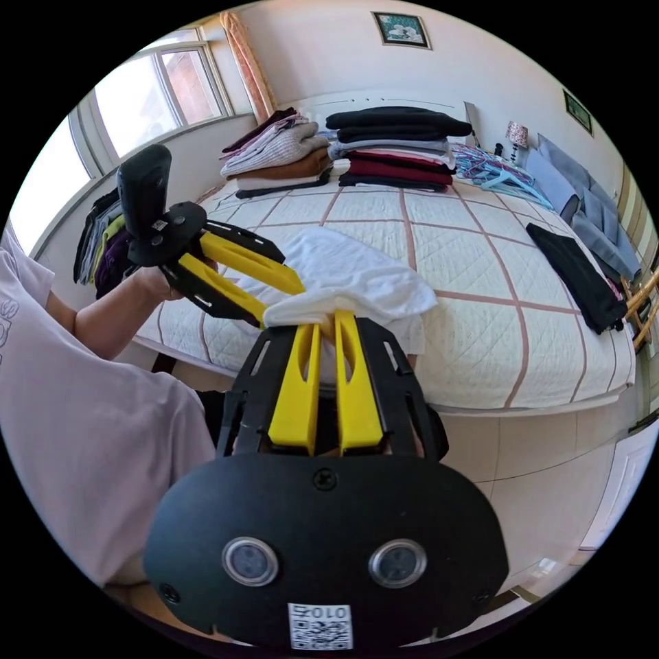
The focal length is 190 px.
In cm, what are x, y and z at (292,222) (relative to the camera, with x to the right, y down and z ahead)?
(-9.4, -27.6, 41.5)

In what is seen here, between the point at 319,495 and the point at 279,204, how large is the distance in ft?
2.170

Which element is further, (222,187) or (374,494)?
(222,187)

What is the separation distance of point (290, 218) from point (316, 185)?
242 mm

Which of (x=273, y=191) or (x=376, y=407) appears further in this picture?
(x=273, y=191)

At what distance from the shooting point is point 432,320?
0.245 metres

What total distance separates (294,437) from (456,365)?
0.250 meters

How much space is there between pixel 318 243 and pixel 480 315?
0.307 m

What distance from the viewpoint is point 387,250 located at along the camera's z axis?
0.313m

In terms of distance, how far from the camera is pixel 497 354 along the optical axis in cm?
21.4

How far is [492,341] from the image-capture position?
0.721ft

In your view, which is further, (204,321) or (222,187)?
(222,187)

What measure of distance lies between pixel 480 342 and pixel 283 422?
278 mm

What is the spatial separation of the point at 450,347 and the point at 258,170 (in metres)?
0.765

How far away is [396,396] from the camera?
0.072 metres

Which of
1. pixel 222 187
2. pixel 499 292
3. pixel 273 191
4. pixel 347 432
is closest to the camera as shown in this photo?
pixel 347 432

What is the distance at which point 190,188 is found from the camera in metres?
0.815

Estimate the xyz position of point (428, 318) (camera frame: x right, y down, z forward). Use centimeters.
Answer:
(13.4, -2.5, 24.7)

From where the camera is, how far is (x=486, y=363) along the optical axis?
0.218 m

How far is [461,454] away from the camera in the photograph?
0.600 m

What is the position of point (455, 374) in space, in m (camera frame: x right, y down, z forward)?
(0.172, 0.052, 0.231)

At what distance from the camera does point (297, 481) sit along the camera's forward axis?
0.044 metres

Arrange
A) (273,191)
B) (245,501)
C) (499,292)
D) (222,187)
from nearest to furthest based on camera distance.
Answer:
(245,501) < (499,292) < (273,191) < (222,187)
